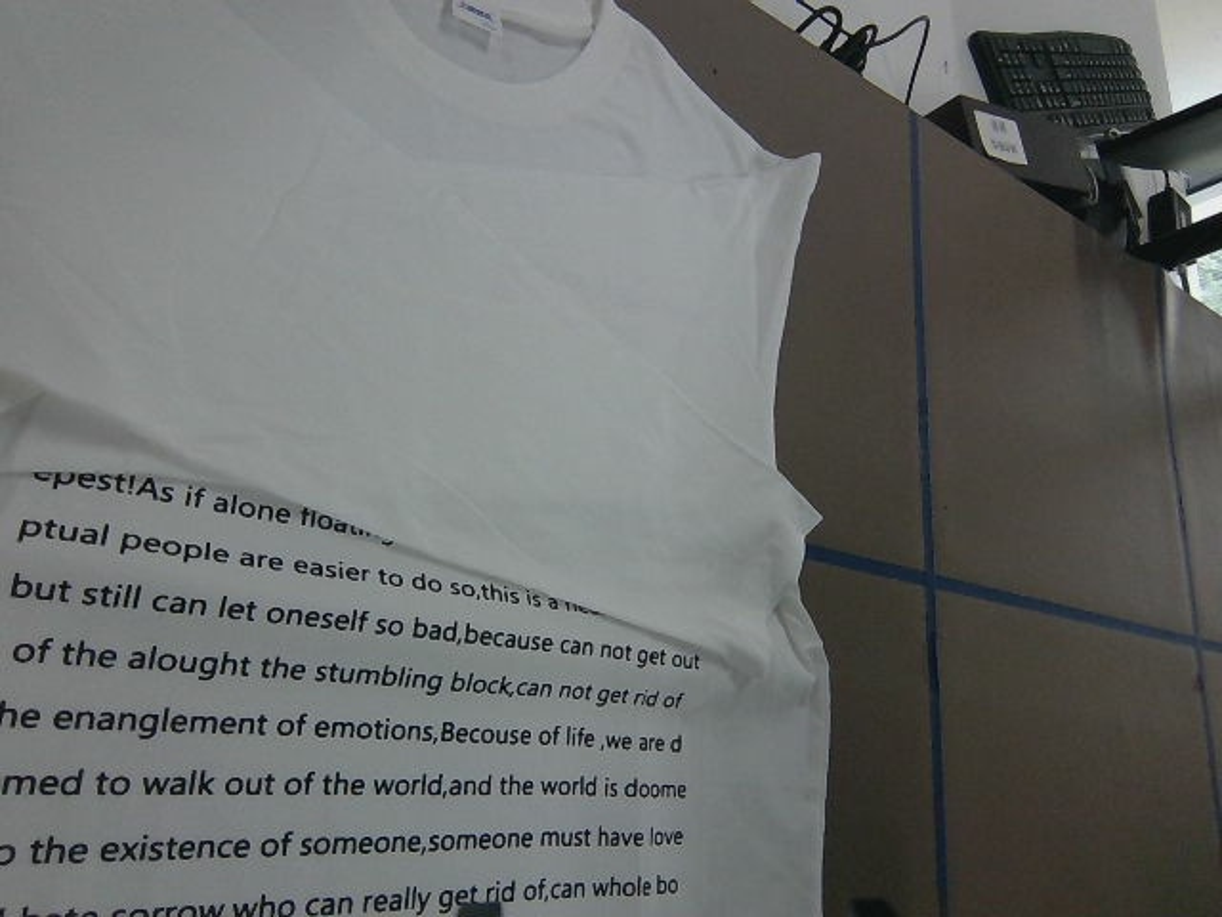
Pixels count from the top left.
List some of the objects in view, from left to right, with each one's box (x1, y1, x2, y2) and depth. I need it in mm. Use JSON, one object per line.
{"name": "white t-shirt", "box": [0, 0, 827, 913], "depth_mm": 441}
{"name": "black cable", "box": [832, 23, 878, 73], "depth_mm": 793}
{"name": "black keyboard", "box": [968, 32, 1155, 138], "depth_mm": 1186}
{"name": "black power adapter", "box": [1148, 187, 1191, 241], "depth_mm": 1218}

